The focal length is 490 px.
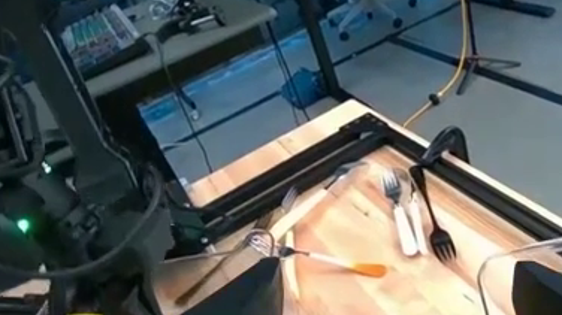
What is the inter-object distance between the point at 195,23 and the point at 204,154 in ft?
5.870

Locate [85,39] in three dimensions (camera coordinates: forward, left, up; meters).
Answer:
(1.200, 0.429, 0.262)

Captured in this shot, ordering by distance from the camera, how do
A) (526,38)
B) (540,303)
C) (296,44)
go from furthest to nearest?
(296,44) > (526,38) > (540,303)

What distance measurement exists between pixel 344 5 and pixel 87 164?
10.794ft

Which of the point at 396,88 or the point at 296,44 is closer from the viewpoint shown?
the point at 396,88

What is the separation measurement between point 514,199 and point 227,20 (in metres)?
0.739

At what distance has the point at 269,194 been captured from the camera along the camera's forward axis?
74.0 cm

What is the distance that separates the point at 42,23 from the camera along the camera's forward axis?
576 mm

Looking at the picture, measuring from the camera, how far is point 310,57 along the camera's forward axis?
3320 millimetres

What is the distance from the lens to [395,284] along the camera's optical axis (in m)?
0.526

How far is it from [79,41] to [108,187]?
28.21 inches

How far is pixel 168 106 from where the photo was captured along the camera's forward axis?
11.340ft

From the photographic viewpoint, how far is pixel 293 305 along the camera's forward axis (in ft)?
1.821

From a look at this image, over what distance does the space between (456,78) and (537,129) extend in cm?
65.5

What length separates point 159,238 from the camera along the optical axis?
465mm

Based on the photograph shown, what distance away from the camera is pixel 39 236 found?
1.298ft

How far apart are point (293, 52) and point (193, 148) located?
1.081 metres

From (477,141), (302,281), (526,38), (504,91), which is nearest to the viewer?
(302,281)

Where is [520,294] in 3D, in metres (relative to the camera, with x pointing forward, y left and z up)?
(0.094, -0.050, -0.029)

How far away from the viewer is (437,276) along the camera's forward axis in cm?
51.1

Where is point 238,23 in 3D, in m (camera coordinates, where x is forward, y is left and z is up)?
(1.060, 0.082, 0.278)

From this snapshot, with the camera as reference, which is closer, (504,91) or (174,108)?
(504,91)

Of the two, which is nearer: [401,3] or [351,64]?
[351,64]
